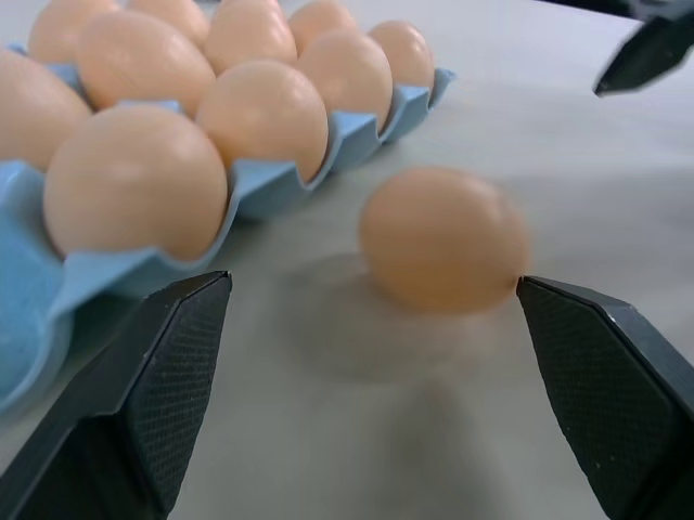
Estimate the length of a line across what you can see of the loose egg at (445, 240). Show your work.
Real span ≈ 4.5 cm
Opposite edges: (360, 240), (528, 240)
Span in pixels = 528 - 360 = 168 px
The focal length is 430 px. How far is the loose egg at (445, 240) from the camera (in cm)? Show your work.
Depth = focal length * real span / span in pixels = 430 * 4.5 / 168 = 11.5 cm
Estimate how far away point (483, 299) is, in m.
0.111
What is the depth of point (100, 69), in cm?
14.6
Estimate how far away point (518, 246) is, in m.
0.109
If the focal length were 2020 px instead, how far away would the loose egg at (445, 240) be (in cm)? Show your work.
Depth = focal length * real span / span in pixels = 2020 * 4.5 / 168 = 54.1 cm
